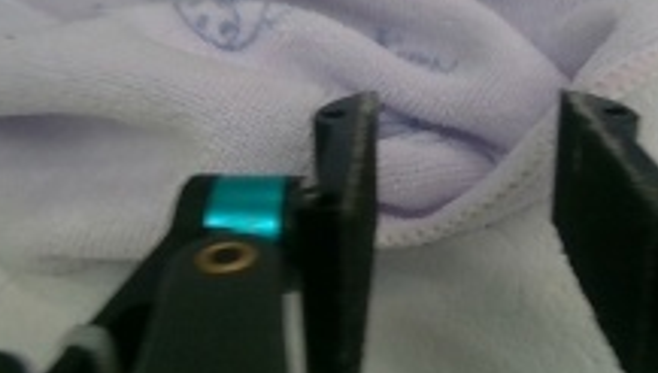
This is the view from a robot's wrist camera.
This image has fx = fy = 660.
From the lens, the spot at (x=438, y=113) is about 12.3 centimetres away.
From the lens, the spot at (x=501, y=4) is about 14.8 centimetres away.
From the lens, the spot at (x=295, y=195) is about 8.1 centimetres away.
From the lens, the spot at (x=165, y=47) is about 13.2 centimetres away.
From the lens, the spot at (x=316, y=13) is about 14.5 centimetres away.
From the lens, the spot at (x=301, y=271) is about 7.6 centimetres away.
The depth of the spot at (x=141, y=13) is 14.0 centimetres.
